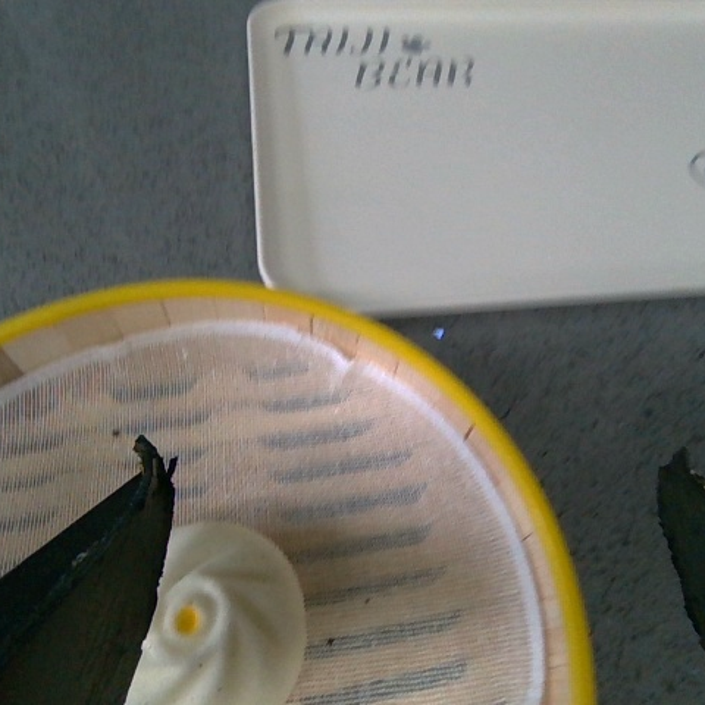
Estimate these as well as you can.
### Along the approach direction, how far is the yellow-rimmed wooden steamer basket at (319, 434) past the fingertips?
0.093 m more.

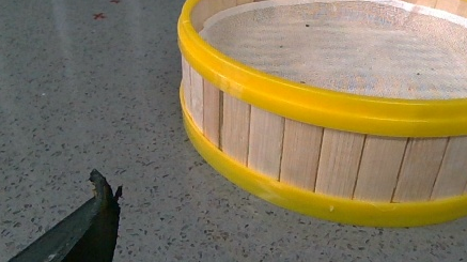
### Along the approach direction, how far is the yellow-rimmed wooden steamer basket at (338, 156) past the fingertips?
0.074 m more.

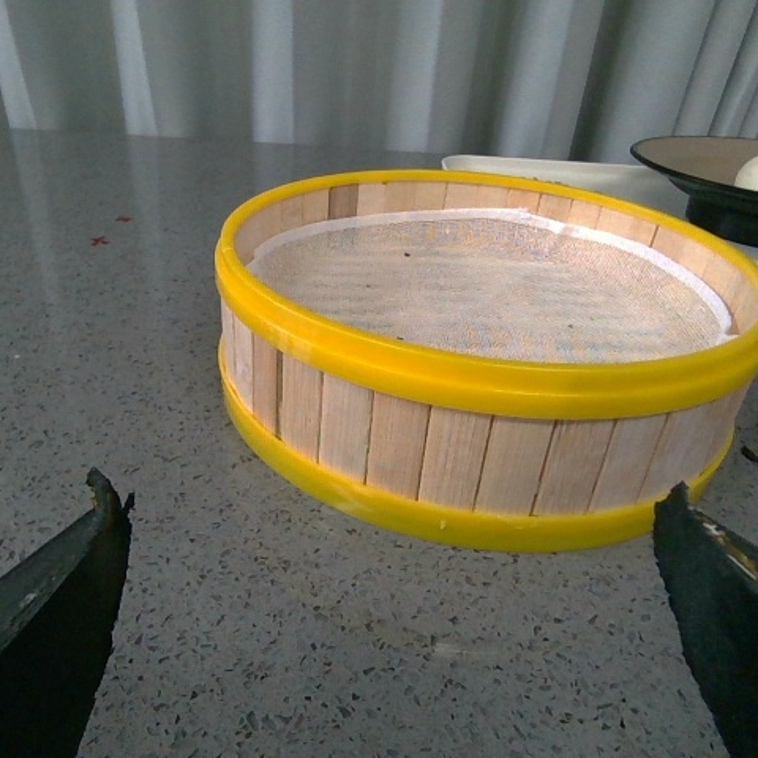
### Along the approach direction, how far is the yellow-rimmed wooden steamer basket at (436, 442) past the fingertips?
0.075 m more.

